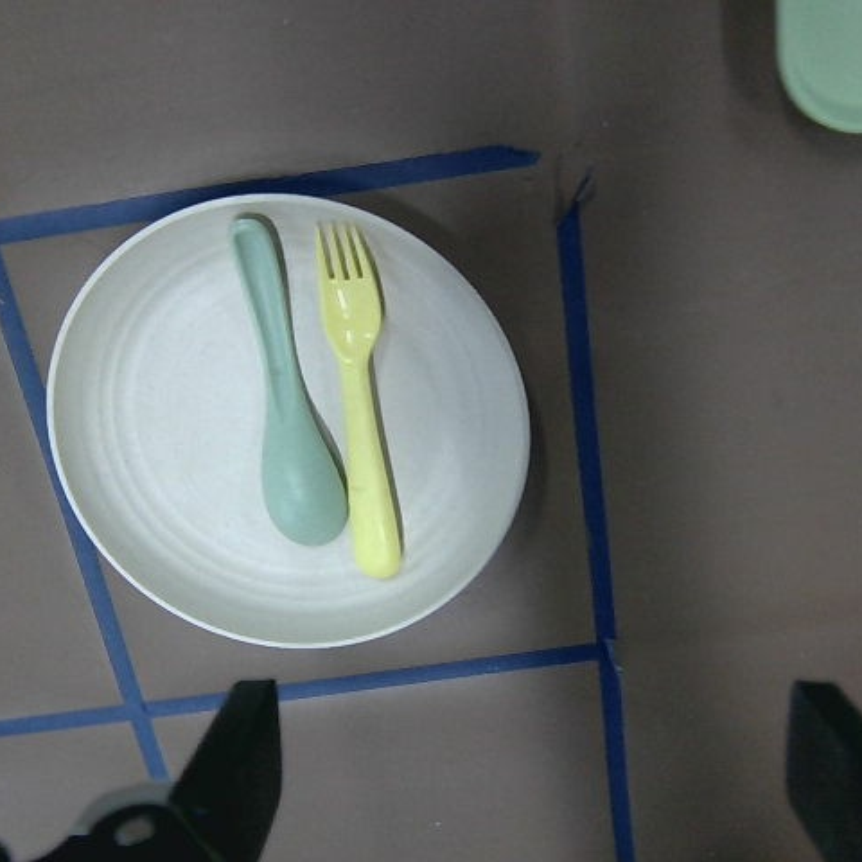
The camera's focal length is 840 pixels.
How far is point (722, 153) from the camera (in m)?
0.341
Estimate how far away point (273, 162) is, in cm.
33.9
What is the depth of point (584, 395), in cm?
37.7
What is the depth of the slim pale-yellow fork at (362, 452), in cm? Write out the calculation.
Actual size ≈ 16.0 cm
Opposite edges: (344, 225), (373, 576)
Size in the image = √((373 − 344)² + (576 − 225)²) = 352 px
Depth = focal length × actual size ÷ size in the image = 840 × 16.0 ÷ 352 = 38.2 cm
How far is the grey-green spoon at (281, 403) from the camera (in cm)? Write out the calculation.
Actual size ≈ 14.9 cm
Opposite edges: (235, 219), (316, 543)
Size in the image = √((316 − 235)² + (543 − 219)²) = 334 px
Depth = focal length × actual size ÷ size in the image = 840 × 14.9 ÷ 334 = 37.5 cm
